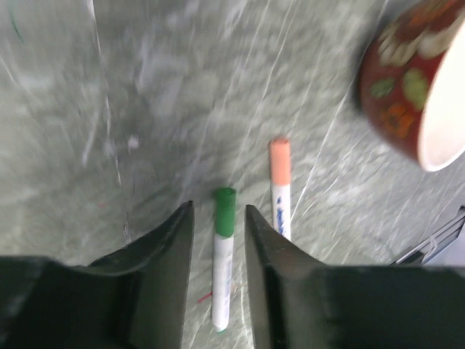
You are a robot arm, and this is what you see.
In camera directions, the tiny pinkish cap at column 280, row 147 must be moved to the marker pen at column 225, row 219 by 3.4 centimeters left, 4.5 centimeters down and 0.1 centimeters back.
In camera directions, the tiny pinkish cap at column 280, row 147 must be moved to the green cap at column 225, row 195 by 3.4 centimeters left, 3.0 centimeters down and 0.8 centimeters back.
